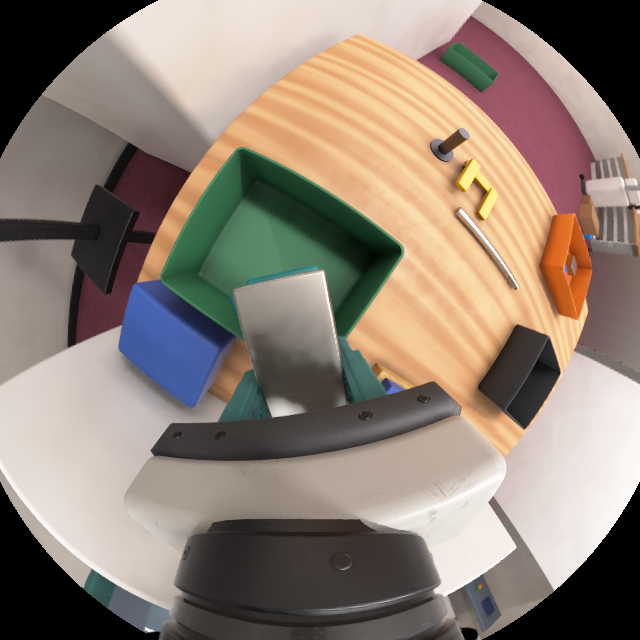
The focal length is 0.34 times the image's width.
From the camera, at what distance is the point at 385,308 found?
325 millimetres

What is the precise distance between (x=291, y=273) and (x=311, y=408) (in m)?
0.102

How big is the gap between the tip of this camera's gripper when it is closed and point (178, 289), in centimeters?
16.6

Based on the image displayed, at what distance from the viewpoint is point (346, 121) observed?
0.813 ft

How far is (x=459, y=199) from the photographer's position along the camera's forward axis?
0.939 feet

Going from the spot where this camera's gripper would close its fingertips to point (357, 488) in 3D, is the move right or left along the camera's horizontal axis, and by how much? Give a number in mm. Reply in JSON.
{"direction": "right", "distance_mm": 21}

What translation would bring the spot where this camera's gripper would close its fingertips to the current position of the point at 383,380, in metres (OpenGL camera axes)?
(0.109, -0.061, -0.129)

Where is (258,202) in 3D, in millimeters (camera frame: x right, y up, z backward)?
(-89, 171, -274)

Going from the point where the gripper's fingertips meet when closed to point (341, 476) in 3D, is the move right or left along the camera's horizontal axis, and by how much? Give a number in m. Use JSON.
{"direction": "right", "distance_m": 0.018}

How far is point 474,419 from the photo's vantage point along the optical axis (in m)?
0.405

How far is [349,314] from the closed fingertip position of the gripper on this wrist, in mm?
94

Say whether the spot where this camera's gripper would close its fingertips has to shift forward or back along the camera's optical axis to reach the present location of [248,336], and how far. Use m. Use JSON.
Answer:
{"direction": "back", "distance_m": 0.072}

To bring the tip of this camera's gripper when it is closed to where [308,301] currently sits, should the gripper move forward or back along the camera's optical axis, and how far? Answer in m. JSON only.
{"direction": "back", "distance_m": 0.073}

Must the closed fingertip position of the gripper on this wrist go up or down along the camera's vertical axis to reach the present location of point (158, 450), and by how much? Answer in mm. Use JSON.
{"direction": "down", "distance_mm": 16}

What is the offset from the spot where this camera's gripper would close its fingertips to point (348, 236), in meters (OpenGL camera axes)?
(0.053, 0.151, -0.110)

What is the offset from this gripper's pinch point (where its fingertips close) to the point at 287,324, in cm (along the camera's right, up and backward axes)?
(-0.4, 2.9, 7.2)

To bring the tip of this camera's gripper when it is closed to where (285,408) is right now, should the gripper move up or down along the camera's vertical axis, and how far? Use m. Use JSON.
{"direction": "down", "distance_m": 0.022}

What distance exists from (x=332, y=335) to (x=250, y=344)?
4.4 cm

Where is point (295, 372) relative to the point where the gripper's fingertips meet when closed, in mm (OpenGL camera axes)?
(-1, 2, 66)

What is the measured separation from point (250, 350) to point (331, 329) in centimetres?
4.5
